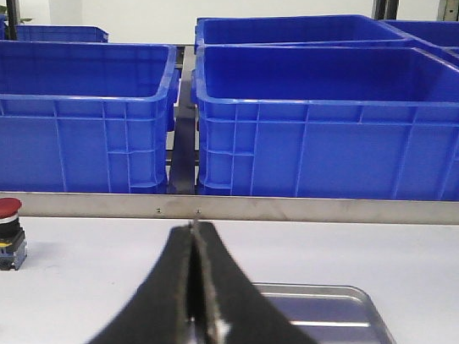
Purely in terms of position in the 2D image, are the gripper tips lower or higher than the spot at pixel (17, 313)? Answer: Higher
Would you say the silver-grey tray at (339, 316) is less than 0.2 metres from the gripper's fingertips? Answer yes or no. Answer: No
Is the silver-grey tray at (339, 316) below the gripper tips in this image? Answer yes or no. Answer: Yes
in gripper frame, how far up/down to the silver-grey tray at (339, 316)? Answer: 0.226 metres down
